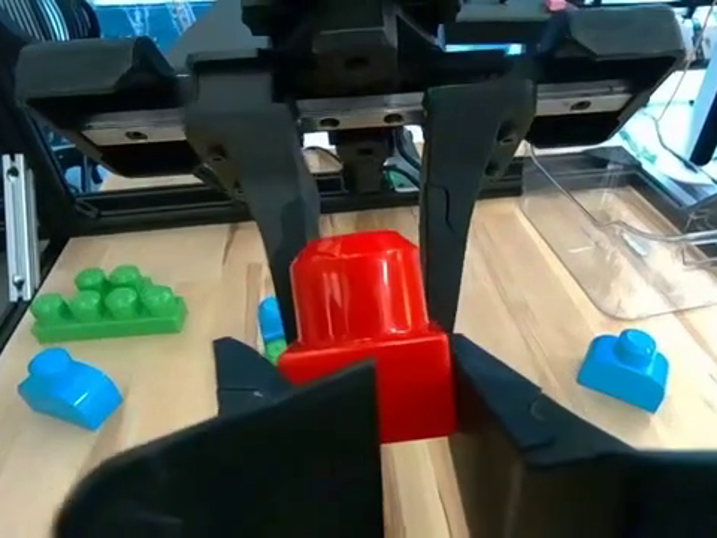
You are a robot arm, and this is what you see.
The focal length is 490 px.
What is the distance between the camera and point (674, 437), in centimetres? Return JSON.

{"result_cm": 35.0}

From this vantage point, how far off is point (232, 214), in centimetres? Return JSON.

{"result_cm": 60.7}

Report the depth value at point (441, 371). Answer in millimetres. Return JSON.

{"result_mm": 88}

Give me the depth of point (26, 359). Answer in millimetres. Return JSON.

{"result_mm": 451}

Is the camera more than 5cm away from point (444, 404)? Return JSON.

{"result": true}

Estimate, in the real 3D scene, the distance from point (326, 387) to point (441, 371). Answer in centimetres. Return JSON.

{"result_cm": 3.4}

